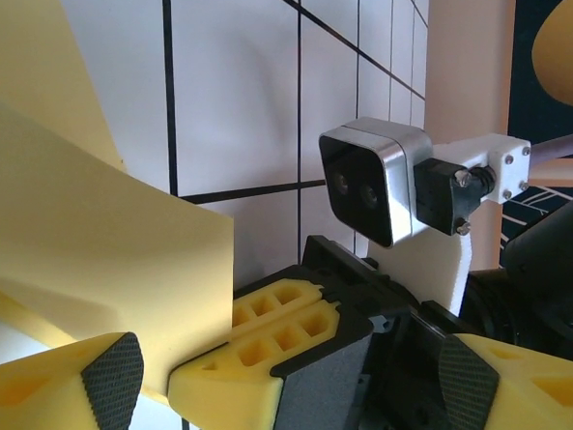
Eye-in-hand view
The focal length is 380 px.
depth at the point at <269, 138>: 7.7 inches
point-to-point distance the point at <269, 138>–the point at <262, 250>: 2.3 inches
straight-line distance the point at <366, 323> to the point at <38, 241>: 4.1 inches
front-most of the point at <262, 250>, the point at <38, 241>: the point at <38, 241>
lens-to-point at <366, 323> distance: 5.4 inches
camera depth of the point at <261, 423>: 4.8 inches
